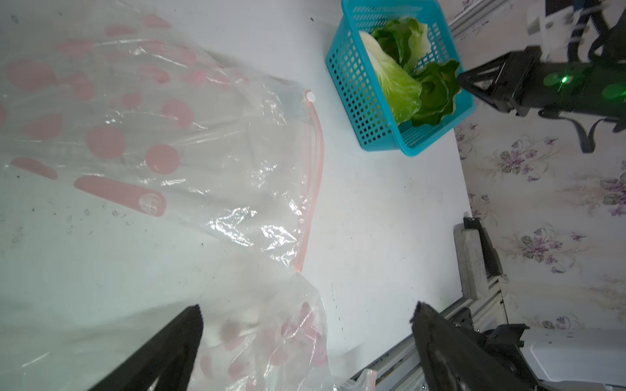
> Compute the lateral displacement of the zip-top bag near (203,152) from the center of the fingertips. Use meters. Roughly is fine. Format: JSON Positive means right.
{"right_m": -0.14}
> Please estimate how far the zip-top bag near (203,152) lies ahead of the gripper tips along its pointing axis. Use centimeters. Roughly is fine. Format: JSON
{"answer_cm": 22}
